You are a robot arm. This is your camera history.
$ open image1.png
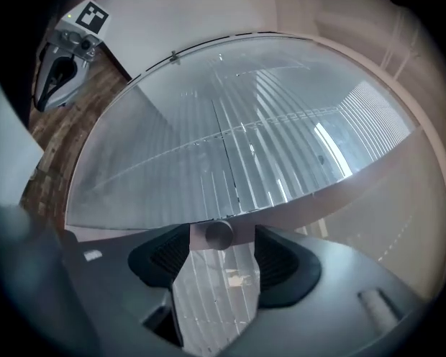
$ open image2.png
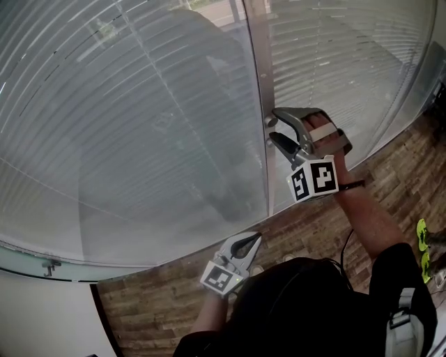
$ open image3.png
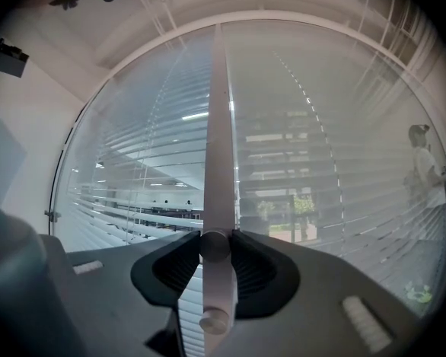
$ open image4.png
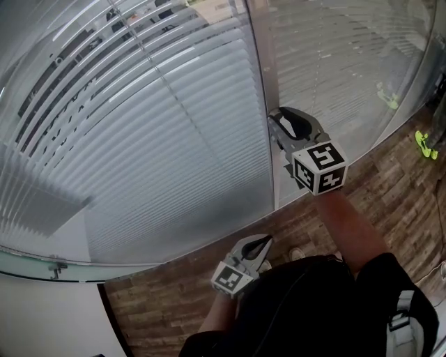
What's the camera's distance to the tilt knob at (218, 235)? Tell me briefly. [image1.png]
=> It's about 10.8 cm away.
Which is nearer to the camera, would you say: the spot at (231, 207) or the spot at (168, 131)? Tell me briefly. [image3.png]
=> The spot at (231, 207), I think.
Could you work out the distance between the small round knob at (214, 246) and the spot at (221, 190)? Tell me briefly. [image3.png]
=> I'd say 6.3 cm.
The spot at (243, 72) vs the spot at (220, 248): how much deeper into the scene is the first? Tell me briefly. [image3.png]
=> That's about 7.9 cm.
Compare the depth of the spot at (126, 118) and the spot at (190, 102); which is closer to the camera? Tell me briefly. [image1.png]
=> The spot at (190, 102) is the nearer one.
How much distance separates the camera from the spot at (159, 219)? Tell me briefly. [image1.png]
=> 17.5 cm.
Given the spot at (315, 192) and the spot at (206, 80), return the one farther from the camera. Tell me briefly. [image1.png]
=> Probably the spot at (206, 80).
